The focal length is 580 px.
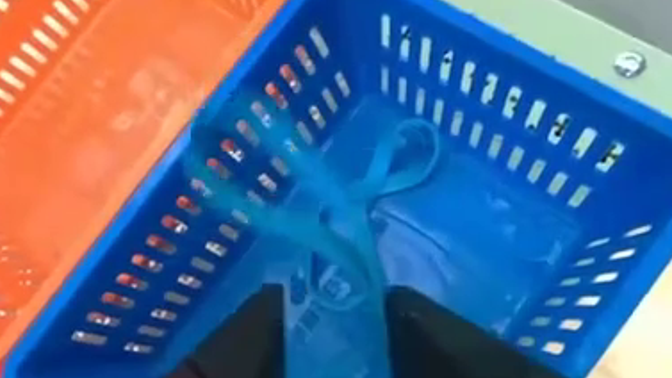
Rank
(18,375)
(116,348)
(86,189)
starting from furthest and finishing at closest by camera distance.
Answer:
1. (86,189)
2. (116,348)
3. (18,375)

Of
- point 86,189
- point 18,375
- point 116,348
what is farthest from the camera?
point 86,189

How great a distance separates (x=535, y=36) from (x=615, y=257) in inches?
3.65

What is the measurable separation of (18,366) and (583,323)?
5.58 inches

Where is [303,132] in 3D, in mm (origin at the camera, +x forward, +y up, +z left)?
(194, 18, 11)

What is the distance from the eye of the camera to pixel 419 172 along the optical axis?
19.4 centimetres

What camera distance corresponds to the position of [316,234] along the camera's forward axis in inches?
7.53

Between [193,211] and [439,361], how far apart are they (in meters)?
0.109

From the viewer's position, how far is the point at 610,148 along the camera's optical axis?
15.0cm

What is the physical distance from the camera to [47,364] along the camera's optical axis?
0.153 m

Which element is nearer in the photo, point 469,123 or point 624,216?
point 624,216

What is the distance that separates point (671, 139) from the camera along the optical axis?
0.134m

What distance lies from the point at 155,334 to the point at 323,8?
0.115 metres

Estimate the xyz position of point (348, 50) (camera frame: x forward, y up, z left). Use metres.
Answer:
(0.187, 0.044, -0.003)

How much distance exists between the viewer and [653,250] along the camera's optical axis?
0.419ft

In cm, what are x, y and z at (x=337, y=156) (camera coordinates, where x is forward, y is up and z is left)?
(19.8, 1.1, 0.0)

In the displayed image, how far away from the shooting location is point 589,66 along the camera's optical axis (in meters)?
0.202

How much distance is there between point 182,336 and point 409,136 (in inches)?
4.01

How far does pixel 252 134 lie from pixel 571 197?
0.096m

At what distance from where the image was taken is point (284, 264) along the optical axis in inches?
7.60

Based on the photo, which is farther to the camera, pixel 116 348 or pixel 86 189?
pixel 86 189

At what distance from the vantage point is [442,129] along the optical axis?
0.634 feet

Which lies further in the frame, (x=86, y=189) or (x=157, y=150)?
(x=86, y=189)
